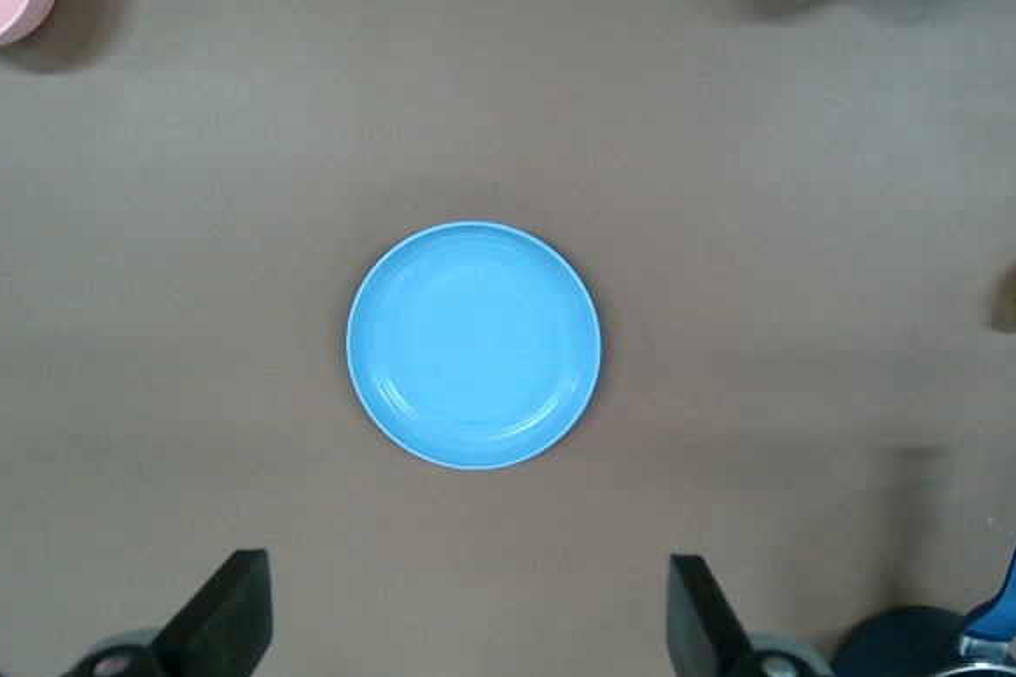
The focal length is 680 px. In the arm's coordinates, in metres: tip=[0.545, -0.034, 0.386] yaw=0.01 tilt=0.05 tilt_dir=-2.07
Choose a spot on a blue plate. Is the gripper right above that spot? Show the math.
Blue plate: at (474, 347)
Where the gripper would land: (513, 323)
Error right in the image ≈ -0.031 m
Error up in the image ≈ -0.020 m
Image right, in the arm's axes = (cos(yaw), sin(yaw)) = (cos(0.01), sin(0.01)) = (1.000, 0.010)
Image up, in the arm's axes = (-sin(yaw), cos(yaw)) = (-0.010, 1.000)
Move = error right × image right + error up × image up = -0.031 × (1.000, 0.010) + (-0.020) × (-0.010, 1.000) = (-0.031, -0.020) m
New position = tip + move = (0.545, -0.034) + (-0.031, -0.020) = (0.514, -0.054) m
Length of the move = √((-0.031)² + (-0.020)²) = 0.037 m
Lined up (within 0.02 m)? 0.037 ≥ 0.02, so no
